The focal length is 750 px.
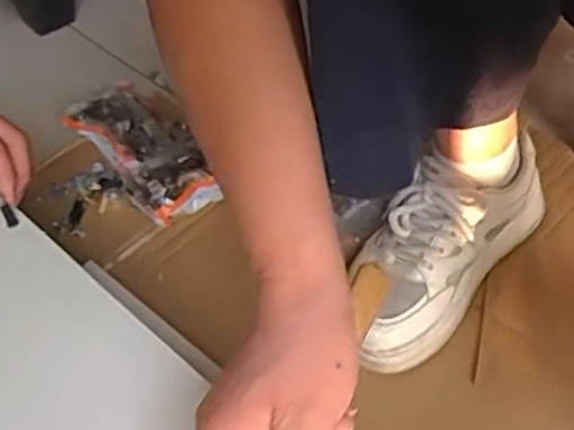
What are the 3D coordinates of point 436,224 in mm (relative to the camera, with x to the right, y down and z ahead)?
(119, 8, 584)

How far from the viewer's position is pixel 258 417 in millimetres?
315

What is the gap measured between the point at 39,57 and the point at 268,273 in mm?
1351

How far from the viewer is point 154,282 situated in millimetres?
708

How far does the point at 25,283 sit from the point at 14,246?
35 mm

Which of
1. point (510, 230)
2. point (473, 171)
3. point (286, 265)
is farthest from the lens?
point (510, 230)

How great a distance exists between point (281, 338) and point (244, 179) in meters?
0.080

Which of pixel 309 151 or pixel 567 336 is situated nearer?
pixel 309 151

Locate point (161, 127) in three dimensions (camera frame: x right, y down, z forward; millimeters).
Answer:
(-130, -94, 820)

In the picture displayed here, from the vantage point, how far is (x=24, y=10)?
961mm

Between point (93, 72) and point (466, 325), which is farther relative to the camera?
point (93, 72)

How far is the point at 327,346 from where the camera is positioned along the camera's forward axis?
325mm

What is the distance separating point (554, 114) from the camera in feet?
2.591

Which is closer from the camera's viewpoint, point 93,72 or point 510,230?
point 510,230

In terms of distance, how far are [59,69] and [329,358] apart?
139.9 cm

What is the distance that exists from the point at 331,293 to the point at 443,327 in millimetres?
297

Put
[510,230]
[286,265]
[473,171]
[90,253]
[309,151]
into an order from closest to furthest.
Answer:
[286,265] → [309,151] → [473,171] → [510,230] → [90,253]

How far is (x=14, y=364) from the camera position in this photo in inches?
20.48

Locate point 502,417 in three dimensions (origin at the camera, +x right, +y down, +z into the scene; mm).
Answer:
(163, 152, 552)

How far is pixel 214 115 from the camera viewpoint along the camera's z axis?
1.221 feet

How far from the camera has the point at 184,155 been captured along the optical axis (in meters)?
0.763

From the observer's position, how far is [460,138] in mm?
558

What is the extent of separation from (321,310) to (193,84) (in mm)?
130
